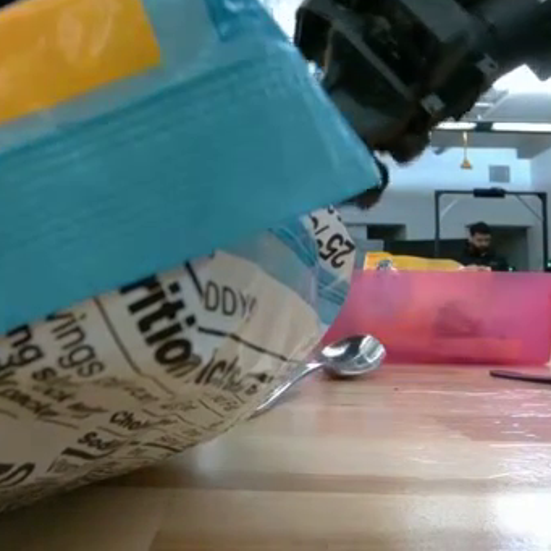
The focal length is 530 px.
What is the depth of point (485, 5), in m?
0.297
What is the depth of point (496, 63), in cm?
29.1
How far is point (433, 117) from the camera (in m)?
0.289
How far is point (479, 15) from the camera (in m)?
0.217
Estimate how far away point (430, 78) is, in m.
0.236
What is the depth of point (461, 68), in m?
0.235
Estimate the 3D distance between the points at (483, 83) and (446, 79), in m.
0.080
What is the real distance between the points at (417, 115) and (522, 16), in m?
0.082
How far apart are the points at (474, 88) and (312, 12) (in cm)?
10.3
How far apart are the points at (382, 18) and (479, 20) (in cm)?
8.9
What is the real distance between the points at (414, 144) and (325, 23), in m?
0.089
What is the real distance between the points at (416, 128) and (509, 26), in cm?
7.5
